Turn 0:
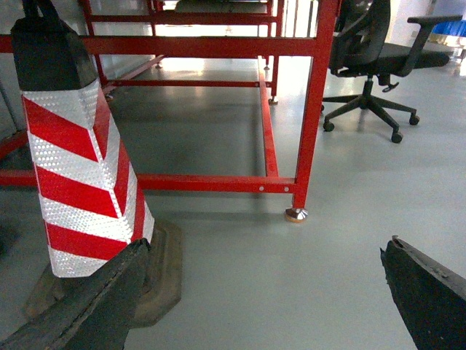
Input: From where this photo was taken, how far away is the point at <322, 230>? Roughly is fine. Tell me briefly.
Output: Depth: 98 cm.
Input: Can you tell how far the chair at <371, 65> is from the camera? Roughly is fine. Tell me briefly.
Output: 148 cm.
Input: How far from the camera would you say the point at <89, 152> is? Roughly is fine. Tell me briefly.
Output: The camera is 57 cm from the point at <89, 152>.
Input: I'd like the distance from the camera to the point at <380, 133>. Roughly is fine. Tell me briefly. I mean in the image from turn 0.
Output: The depth is 170 cm.
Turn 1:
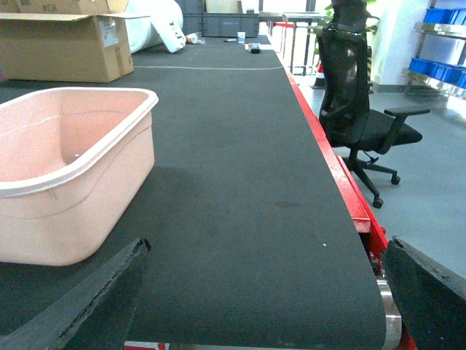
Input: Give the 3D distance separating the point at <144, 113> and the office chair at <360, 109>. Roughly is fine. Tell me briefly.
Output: About 145 cm, straight-line.
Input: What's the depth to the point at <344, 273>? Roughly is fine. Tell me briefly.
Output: Approximately 36 cm.
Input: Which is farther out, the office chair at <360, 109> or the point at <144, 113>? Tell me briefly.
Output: It's the office chair at <360, 109>.
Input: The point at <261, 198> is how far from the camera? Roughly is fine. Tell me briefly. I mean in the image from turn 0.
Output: It's 113 cm away.
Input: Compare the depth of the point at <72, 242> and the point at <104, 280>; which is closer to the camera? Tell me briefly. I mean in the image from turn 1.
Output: I'd say the point at <104, 280>.
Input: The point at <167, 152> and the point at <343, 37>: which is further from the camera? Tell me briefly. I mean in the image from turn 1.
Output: I'd go with the point at <343, 37>.
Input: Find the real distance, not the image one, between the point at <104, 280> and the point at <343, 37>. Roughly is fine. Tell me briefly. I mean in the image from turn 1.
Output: It's about 164 cm.
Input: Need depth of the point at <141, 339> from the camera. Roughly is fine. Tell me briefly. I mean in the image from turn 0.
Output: Roughly 66 cm.
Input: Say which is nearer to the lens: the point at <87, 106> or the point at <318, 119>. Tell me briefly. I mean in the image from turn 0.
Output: It looks like the point at <87, 106> is nearer.
